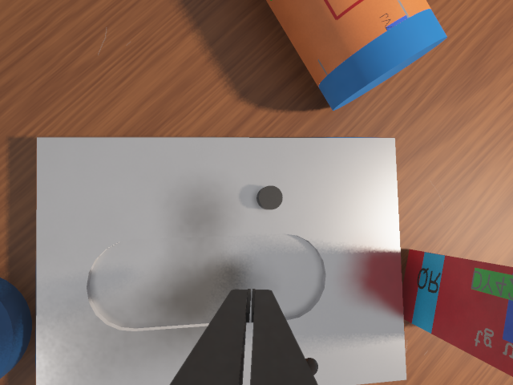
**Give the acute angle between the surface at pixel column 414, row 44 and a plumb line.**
88 degrees

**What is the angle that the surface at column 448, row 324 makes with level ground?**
90 degrees

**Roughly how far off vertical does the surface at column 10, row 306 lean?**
0 degrees

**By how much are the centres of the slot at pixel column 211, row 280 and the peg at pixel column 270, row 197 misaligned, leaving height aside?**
52 mm

